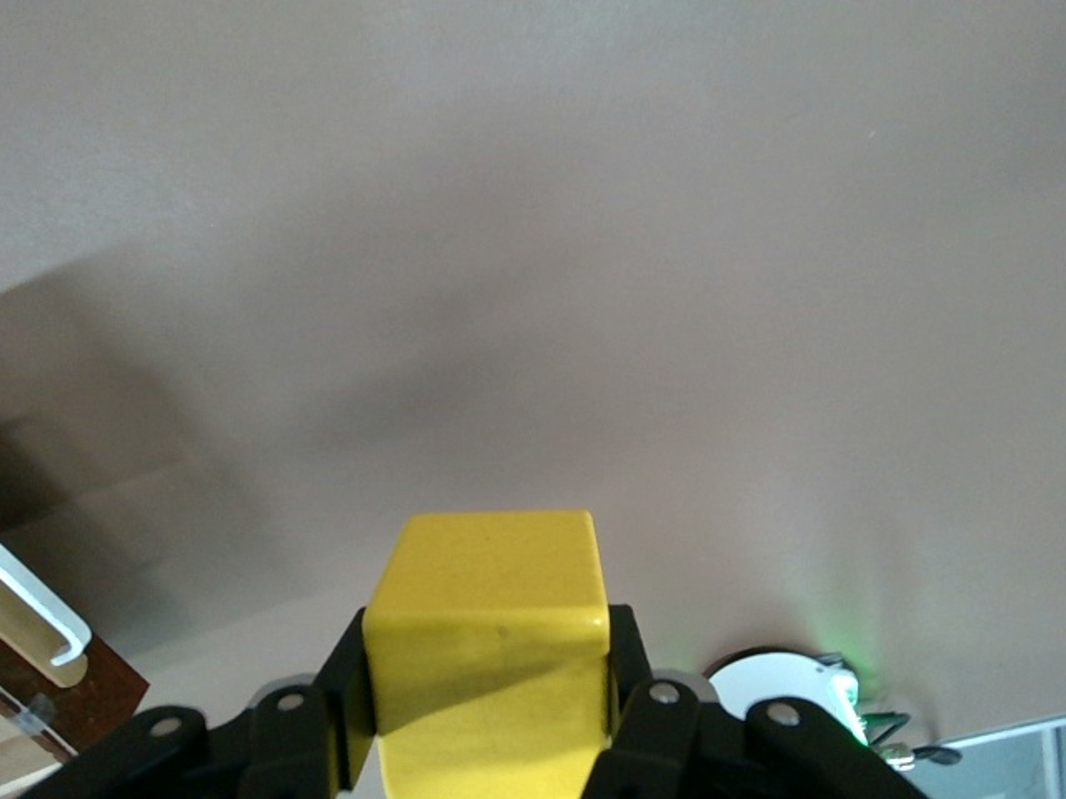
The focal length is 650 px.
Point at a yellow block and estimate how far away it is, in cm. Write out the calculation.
Pixel: (487, 631)
Edge pixels: (368, 655), (605, 655)
Apparent span = 605 - 368 = 237 px
Actual span ≈ 4.6 cm
Depth = focal length · actual span / apparent span = 650 · 4.6 / 237 = 12.6 cm
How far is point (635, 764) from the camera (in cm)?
8.9
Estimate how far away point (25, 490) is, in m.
0.560
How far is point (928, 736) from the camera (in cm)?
71.8
